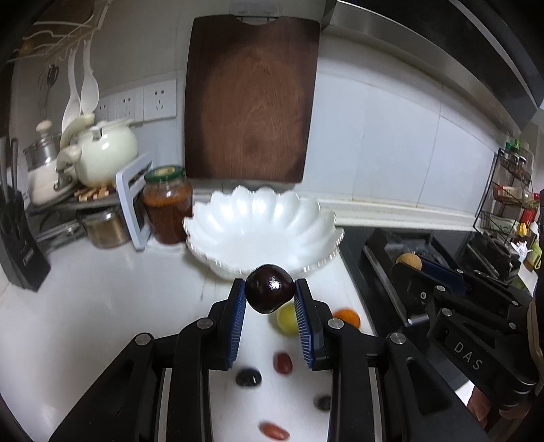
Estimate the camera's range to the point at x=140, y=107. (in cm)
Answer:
35 cm
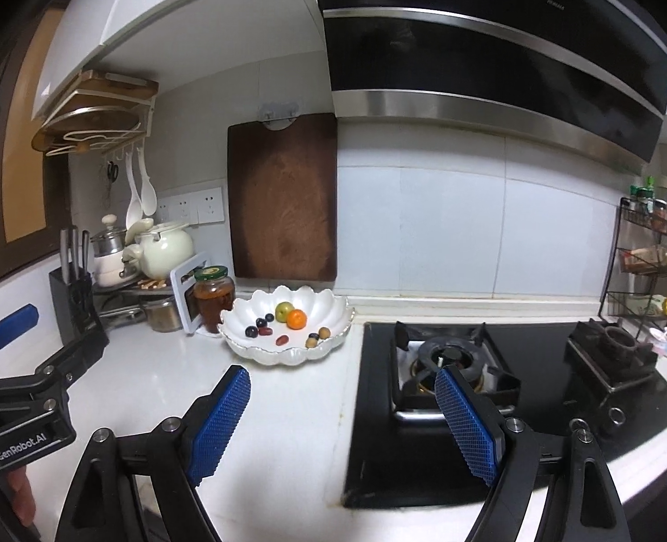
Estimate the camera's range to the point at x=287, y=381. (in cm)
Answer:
45 cm
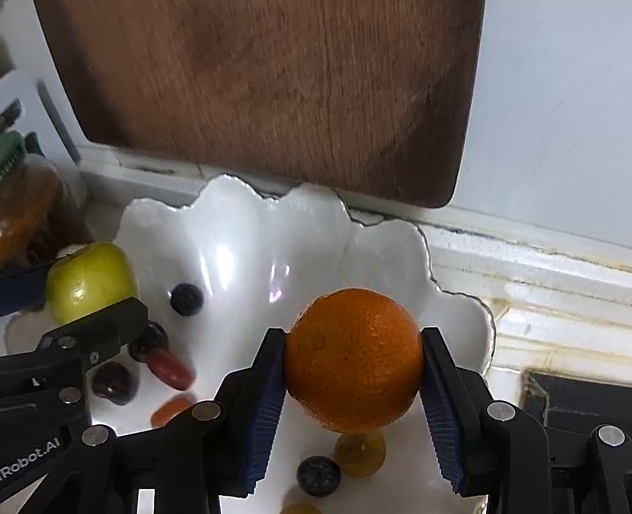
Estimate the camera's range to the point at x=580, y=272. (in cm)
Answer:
20 cm
